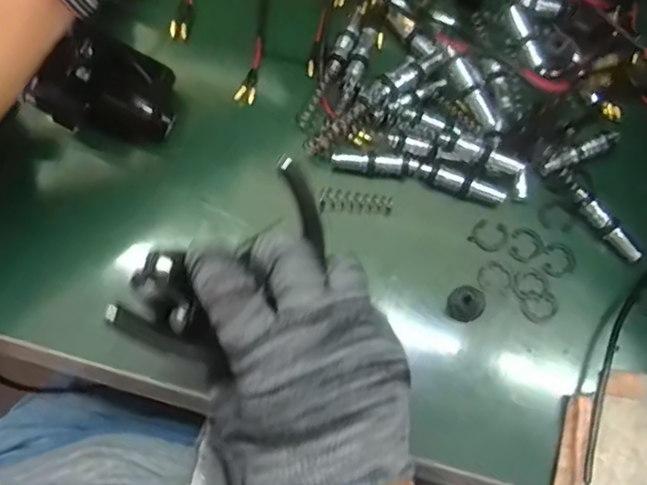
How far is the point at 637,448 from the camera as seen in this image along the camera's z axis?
28.8cm

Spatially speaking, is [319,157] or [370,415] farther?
[319,157]

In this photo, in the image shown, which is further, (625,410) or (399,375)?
(625,410)

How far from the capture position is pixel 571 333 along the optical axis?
31.7 centimetres

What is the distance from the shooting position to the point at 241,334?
227 mm

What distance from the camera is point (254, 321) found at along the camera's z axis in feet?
0.747

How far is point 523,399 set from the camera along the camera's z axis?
1.010 feet

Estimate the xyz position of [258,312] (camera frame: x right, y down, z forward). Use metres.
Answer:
(-0.026, 0.028, 0.230)

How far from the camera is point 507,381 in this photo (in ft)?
1.016

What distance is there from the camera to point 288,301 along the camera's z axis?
0.235 metres

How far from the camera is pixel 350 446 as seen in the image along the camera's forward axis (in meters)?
0.242

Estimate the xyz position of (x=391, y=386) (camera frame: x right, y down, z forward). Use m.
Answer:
(0.030, 0.064, 0.253)

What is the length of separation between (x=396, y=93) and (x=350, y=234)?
86 mm

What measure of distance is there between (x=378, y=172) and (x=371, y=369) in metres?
0.126

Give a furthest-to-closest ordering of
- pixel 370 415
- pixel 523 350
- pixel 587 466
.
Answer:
1. pixel 523 350
2. pixel 587 466
3. pixel 370 415

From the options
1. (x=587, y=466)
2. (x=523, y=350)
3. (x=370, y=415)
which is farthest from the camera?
(x=523, y=350)

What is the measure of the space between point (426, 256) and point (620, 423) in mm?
130

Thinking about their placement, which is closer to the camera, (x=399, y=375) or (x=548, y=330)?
(x=399, y=375)

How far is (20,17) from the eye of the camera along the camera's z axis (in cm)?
21.4

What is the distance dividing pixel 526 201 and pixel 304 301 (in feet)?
0.551

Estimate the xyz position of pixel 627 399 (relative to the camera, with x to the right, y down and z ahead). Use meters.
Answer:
(0.157, 0.081, 0.296)

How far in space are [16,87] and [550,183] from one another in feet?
0.910

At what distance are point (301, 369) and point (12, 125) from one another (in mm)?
233
